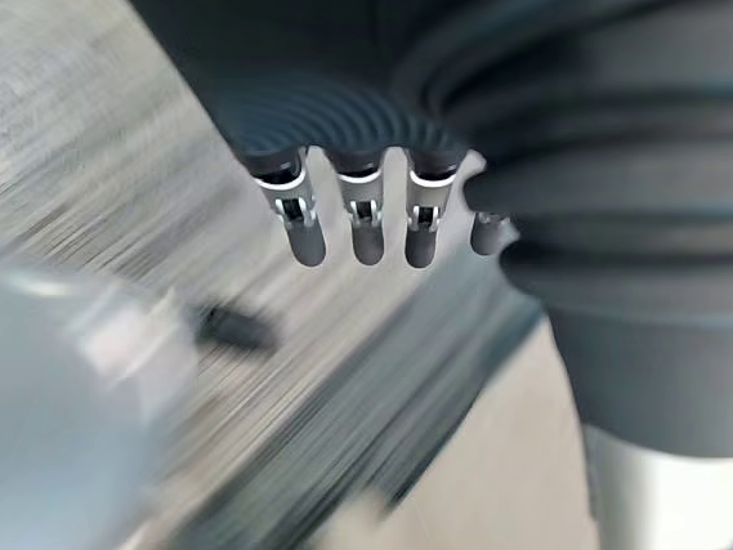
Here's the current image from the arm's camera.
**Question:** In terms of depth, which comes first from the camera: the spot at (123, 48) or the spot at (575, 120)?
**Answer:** spot at (575, 120)

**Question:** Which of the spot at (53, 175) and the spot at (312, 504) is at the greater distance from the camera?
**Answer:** spot at (312, 504)

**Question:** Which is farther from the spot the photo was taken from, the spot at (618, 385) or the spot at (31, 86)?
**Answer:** spot at (31, 86)

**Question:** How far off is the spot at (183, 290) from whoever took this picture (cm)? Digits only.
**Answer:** 56.9

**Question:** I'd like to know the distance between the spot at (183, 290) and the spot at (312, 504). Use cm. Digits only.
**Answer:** 39.5

